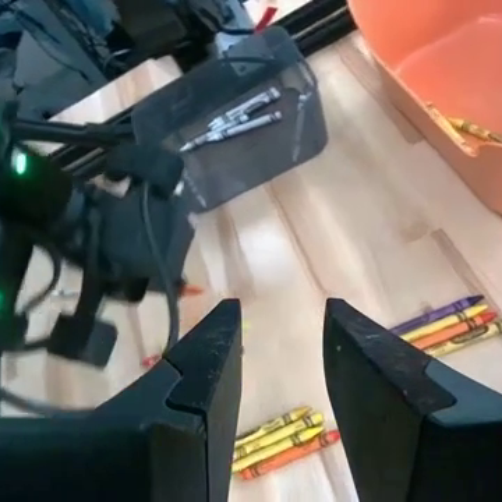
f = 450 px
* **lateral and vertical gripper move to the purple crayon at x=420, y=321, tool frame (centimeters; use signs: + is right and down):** [13, 13]
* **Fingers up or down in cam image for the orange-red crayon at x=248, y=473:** down
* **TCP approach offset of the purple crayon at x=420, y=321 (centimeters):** 23
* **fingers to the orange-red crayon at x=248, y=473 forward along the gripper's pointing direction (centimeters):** 18
